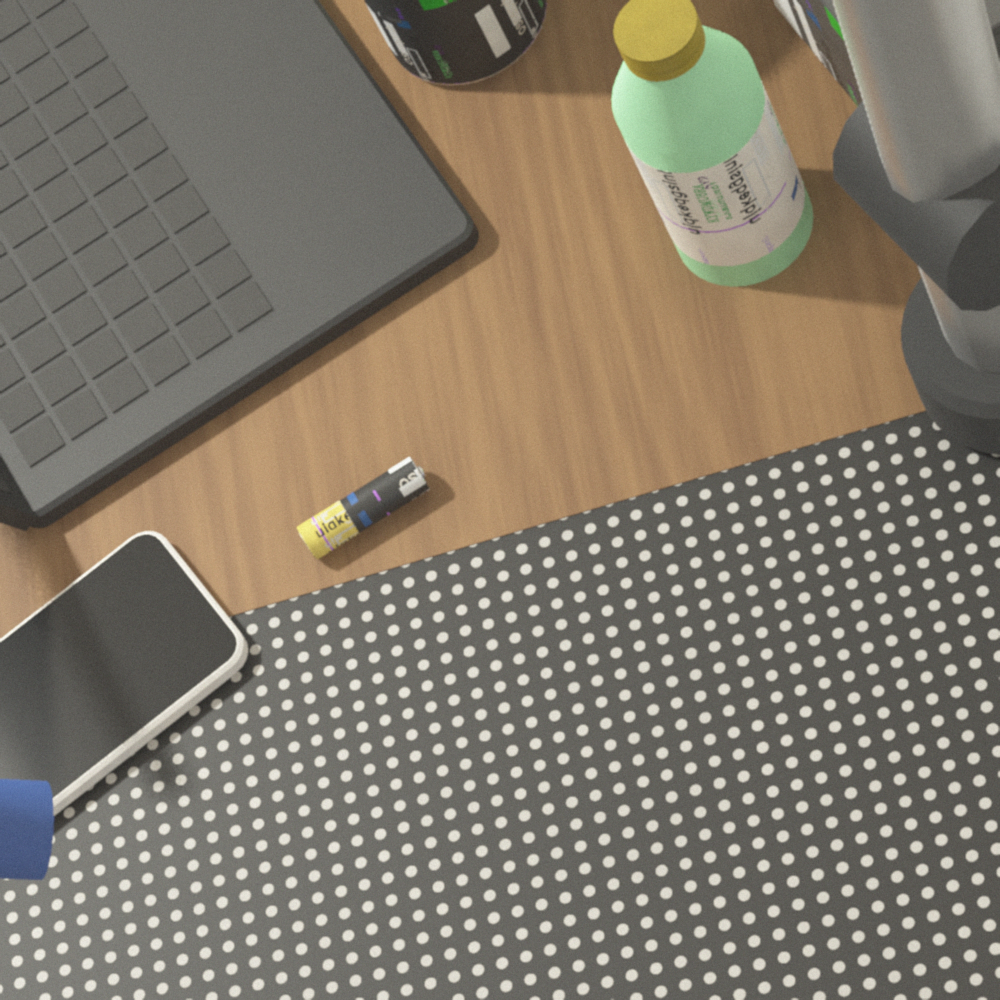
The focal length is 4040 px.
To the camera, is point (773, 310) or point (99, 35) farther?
point (99, 35)

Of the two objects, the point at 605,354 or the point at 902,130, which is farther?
the point at 605,354

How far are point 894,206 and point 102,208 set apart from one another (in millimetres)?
387

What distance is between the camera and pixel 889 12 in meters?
1.24

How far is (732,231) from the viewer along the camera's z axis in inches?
58.20

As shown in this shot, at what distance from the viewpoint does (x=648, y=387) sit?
59.13 inches

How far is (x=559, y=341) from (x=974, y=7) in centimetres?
30.8

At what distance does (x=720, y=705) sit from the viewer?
1.43 m

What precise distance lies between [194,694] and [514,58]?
288 mm

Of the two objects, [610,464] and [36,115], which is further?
[36,115]

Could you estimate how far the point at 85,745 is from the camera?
148.9 centimetres

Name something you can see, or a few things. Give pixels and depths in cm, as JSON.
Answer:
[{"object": "bottle", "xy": [708, 145], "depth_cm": 143.1}]

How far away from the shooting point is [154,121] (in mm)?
1612

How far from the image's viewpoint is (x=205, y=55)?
1621 mm

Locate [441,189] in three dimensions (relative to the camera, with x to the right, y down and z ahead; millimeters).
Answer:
(-23, -120, 1557)

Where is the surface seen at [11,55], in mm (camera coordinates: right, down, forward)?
(-199, -181, 1649)

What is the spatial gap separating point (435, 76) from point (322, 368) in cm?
12.9

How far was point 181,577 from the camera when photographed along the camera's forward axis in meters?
1.51
